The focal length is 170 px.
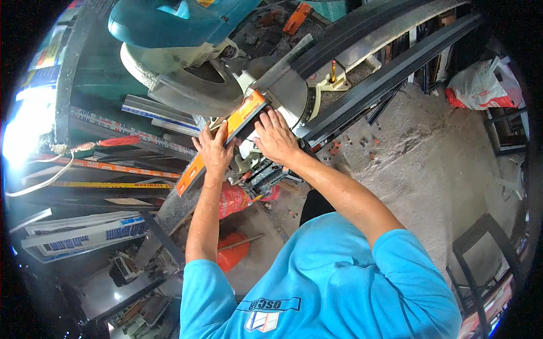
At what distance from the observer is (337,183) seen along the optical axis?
344 mm

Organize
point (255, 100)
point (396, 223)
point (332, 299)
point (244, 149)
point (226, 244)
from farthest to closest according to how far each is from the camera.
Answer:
point (226, 244) > point (244, 149) > point (255, 100) > point (396, 223) > point (332, 299)

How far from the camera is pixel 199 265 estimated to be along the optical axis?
0.294 m

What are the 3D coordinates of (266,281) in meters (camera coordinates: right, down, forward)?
(-0.009, 0.196, 0.295)

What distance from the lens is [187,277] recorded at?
0.274 metres

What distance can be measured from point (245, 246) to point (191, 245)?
4.125ft

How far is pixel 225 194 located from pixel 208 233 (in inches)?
26.95

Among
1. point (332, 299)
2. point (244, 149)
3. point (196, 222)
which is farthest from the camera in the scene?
point (244, 149)

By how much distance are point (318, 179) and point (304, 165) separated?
0.156 feet

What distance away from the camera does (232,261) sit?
4.386 feet

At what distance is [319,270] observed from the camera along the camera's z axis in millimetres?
291

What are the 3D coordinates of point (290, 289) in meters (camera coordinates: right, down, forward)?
(0.034, 0.187, 0.255)

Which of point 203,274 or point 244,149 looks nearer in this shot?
point 203,274

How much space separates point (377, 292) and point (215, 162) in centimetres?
48.5

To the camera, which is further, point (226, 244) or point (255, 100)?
point (226, 244)

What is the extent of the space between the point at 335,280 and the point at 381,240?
0.103 metres

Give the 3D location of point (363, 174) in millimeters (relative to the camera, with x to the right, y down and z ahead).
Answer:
(688, -42, 1169)

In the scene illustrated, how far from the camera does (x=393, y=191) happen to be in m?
1.071

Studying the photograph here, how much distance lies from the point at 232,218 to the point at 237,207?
345 mm

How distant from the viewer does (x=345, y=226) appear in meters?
0.407

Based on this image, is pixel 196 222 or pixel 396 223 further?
pixel 196 222

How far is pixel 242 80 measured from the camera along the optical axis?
470mm

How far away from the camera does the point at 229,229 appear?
1.382 meters
